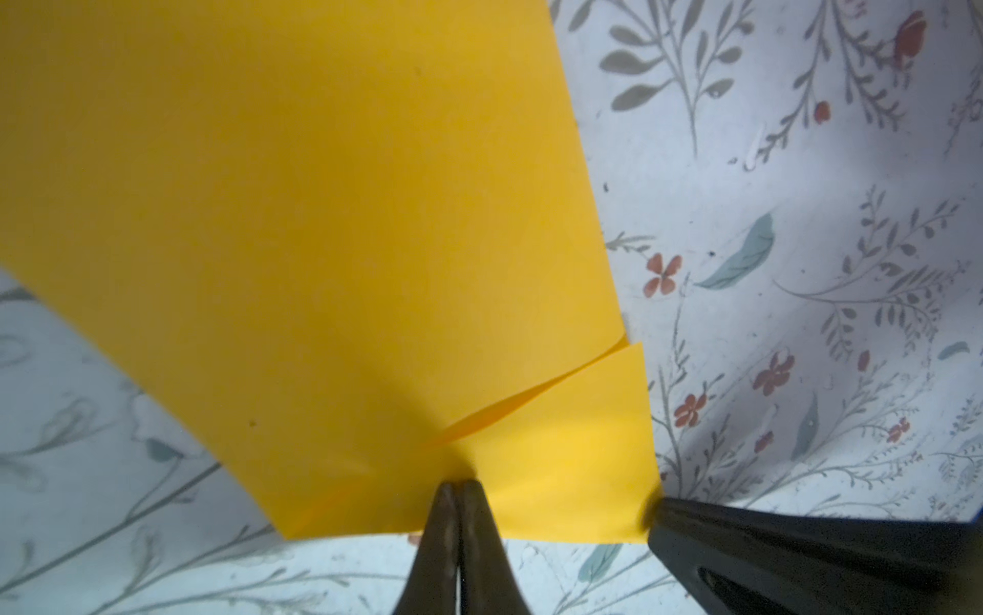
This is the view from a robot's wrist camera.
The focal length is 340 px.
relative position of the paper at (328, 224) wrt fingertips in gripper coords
Left: 1.0 inches, up: 2.8 inches and forward: 0.2 inches
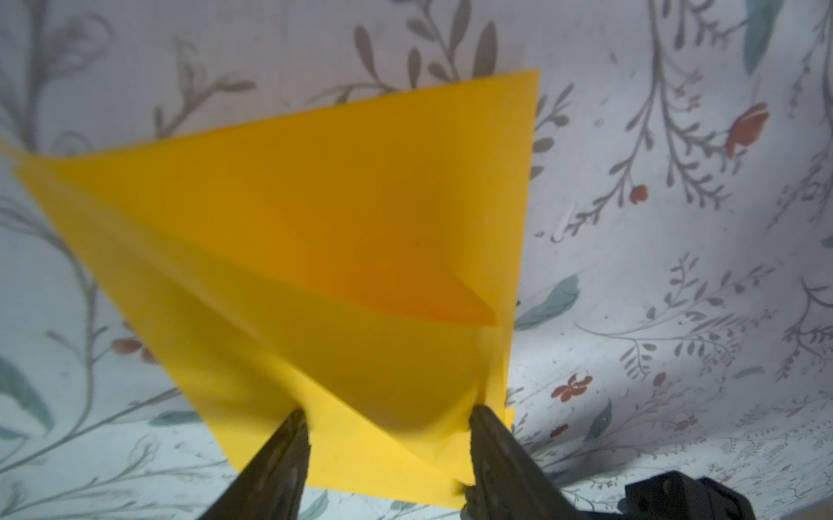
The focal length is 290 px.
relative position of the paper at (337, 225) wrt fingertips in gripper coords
Left: 0.4 inches, up: 2.5 inches and back: 0.0 inches
